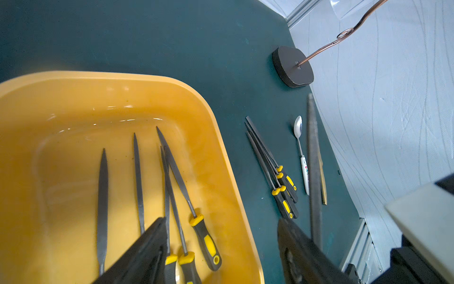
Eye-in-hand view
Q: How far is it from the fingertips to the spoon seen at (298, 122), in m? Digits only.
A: 0.364
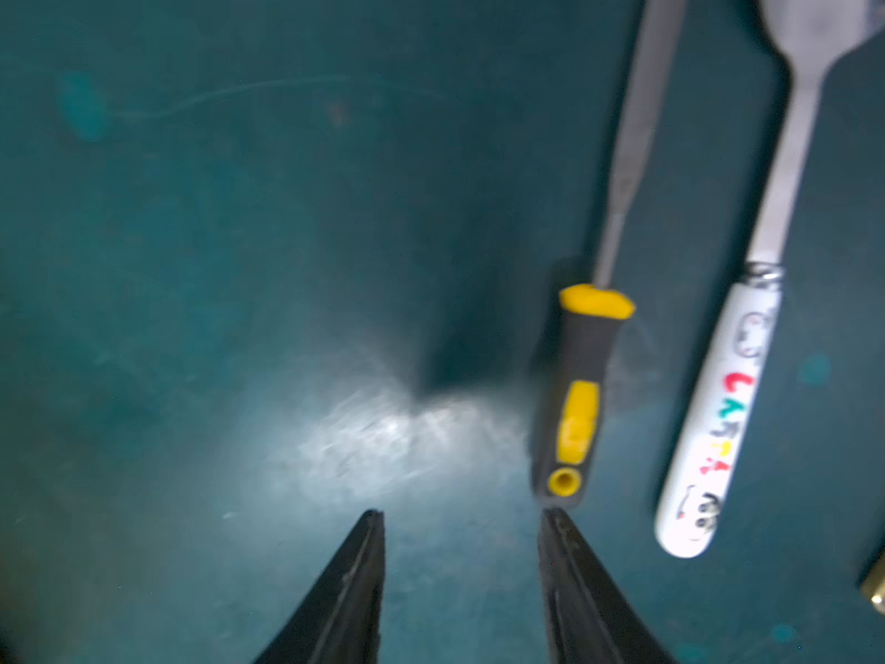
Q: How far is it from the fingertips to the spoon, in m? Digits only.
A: 0.145
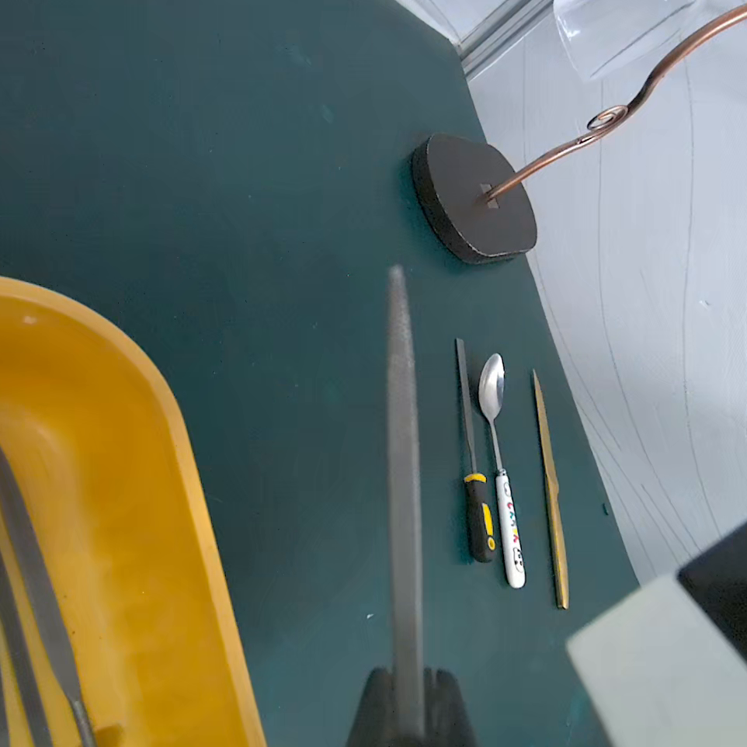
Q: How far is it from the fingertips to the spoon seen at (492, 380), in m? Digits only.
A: 0.359
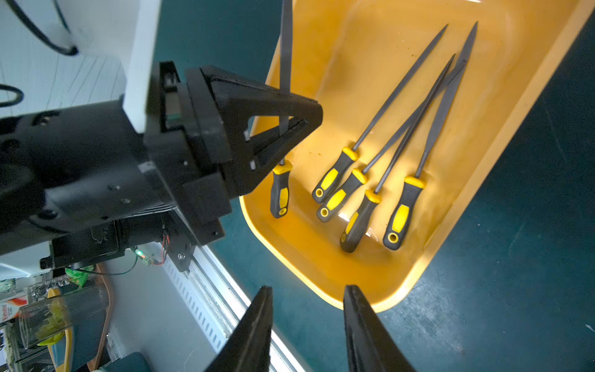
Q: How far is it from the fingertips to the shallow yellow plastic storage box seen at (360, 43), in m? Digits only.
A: 0.216
